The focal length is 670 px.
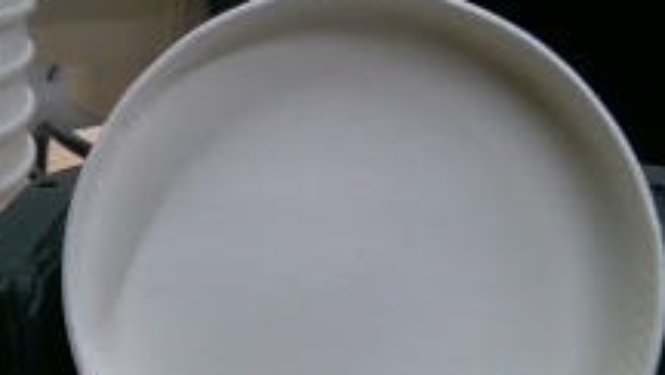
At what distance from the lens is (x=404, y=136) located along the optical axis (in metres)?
0.086

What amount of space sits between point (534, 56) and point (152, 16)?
6.331 feet

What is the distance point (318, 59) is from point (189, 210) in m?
0.025

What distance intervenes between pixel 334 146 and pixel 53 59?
5.890 ft

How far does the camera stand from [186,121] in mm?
82

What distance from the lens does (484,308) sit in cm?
8.3

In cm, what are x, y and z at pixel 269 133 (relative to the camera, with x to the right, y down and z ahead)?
(-0.8, -0.7, 8.5)

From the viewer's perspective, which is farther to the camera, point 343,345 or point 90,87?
point 90,87

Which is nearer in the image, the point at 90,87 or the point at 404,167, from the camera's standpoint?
the point at 404,167

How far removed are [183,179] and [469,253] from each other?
0.037 meters

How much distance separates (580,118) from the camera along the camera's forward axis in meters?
0.084

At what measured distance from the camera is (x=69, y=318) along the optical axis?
7.3cm

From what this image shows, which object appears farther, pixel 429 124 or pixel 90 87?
pixel 90 87

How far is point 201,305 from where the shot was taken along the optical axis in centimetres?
8.1

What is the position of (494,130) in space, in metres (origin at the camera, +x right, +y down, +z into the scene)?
(0.020, -0.007, 0.086)

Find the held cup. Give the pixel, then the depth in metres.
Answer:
[364, 278], 0.083 metres

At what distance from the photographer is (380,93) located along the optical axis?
0.282 ft

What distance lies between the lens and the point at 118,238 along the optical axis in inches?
3.13
